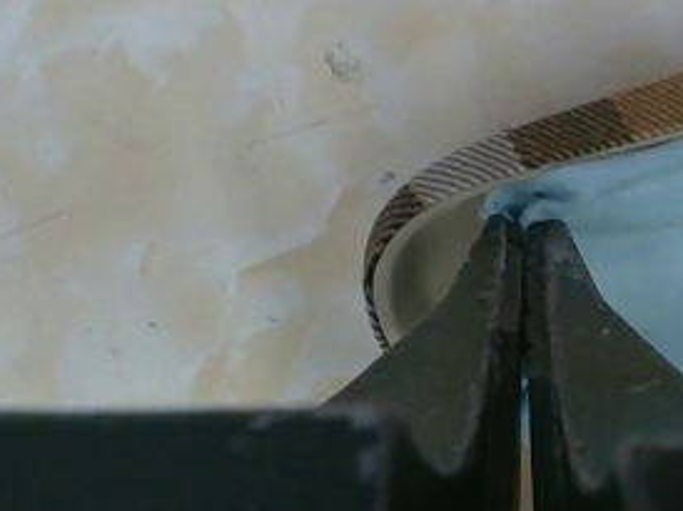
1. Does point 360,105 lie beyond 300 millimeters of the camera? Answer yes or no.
No
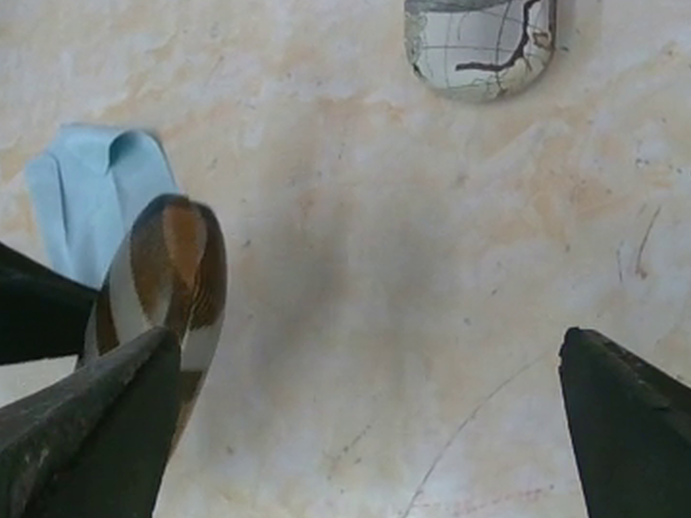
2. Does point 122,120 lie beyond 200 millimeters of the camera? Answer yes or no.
Yes
